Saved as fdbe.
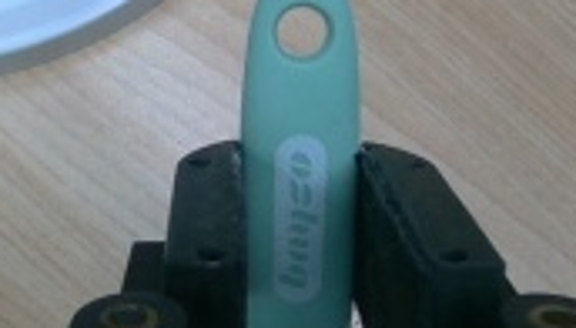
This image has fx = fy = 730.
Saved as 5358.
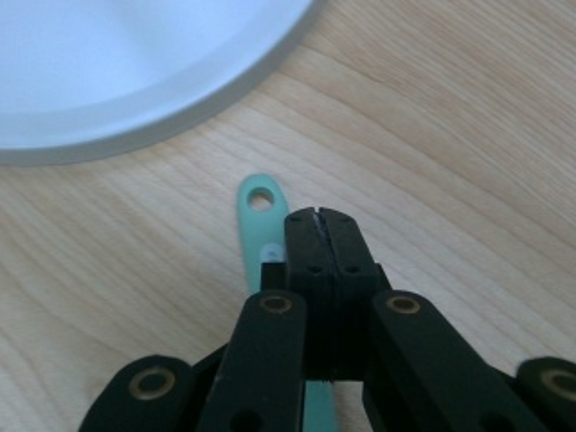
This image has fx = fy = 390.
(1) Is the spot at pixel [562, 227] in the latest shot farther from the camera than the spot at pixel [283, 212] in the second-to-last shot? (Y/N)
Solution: Y
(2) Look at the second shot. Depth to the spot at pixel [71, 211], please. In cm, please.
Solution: 12.0 cm
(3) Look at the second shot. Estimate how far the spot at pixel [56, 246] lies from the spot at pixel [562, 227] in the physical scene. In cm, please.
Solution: 15.8 cm
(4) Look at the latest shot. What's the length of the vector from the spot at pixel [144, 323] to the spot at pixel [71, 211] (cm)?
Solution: 4.2 cm
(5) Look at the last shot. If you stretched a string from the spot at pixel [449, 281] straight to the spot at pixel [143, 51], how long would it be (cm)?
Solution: 12.0 cm
